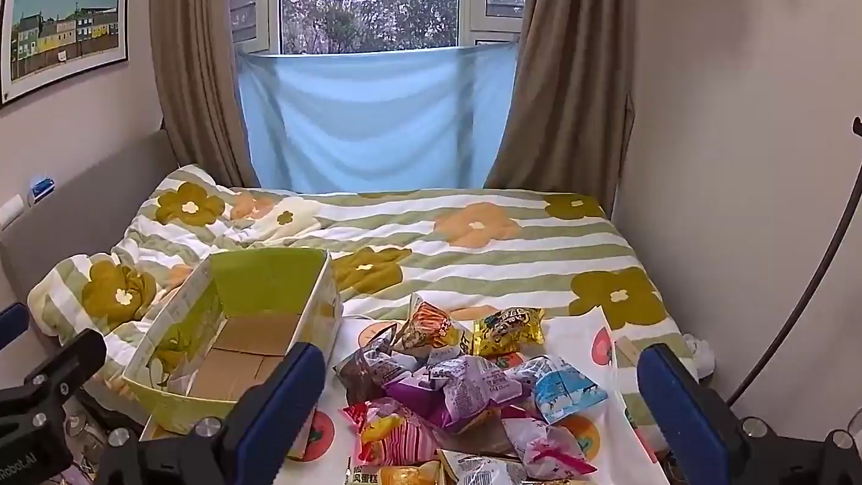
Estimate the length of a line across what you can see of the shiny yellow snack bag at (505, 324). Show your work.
True size ≈ 6.9 cm
Edges: (502, 310), (513, 352)
Apparent size = √((513 − 502)² + (352 − 310)²) = 43 px
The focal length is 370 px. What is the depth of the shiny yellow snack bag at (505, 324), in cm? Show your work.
Depth = focal length × true size / apparent size = 370 × 6.9 / 43 = 59.4 cm
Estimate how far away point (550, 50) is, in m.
1.43
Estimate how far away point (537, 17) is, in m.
1.36
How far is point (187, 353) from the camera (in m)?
0.44
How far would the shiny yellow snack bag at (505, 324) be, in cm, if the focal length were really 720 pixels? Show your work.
Depth = focal length × true size / apparent size = 720 × 6.9 / 43 = 115.5 cm
